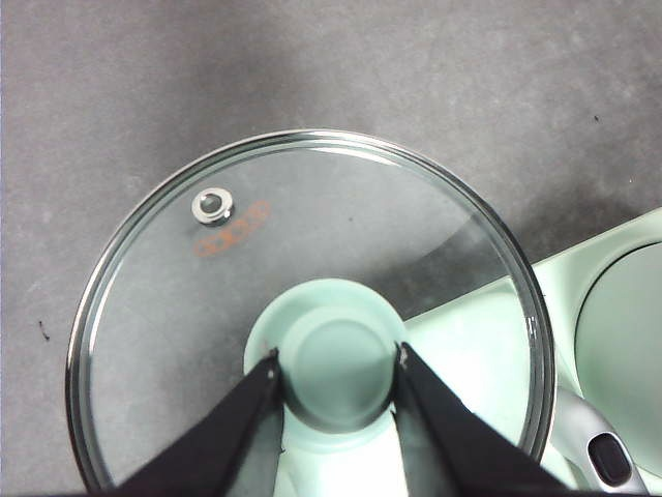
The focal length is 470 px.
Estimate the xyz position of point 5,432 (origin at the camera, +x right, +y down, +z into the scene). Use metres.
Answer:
(-0.229, 0.126, 0.323)

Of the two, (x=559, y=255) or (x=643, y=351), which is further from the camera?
(x=559, y=255)

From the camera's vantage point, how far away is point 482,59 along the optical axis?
1.294ft

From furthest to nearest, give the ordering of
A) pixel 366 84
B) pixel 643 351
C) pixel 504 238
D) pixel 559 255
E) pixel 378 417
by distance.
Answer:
1. pixel 366 84
2. pixel 559 255
3. pixel 643 351
4. pixel 504 238
5. pixel 378 417

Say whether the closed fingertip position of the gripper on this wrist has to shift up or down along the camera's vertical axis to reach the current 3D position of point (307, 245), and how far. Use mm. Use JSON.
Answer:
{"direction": "up", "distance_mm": 32}

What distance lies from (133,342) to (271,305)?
0.812 ft

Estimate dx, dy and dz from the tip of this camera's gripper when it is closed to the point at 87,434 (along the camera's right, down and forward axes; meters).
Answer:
(-0.076, 0.026, 0.018)

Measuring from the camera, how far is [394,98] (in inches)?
15.09

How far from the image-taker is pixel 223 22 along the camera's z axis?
0.383 meters

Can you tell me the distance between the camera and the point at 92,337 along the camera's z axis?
0.144 metres

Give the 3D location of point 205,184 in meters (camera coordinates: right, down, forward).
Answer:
(-0.044, -0.021, 0.156)

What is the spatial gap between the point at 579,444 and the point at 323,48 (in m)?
0.330

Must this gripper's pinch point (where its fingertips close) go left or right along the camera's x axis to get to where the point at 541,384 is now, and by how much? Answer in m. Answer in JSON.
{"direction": "right", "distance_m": 0.066}

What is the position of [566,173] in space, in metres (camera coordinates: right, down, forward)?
(0.185, -0.061, 0.383)

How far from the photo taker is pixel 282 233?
1.150 ft

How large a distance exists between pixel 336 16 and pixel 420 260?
21.5 cm

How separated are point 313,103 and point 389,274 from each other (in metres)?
0.151

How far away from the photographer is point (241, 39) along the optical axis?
38.1 centimetres

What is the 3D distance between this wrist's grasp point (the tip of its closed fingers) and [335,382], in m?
0.014

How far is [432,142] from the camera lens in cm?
37.9

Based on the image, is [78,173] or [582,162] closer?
[78,173]

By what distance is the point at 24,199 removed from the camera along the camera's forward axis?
0.348m

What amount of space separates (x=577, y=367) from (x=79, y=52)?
42.8cm

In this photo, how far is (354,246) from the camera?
35.0cm

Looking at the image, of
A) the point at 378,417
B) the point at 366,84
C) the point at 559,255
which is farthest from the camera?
the point at 366,84

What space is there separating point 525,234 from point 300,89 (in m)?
0.214

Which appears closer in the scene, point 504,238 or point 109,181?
point 504,238
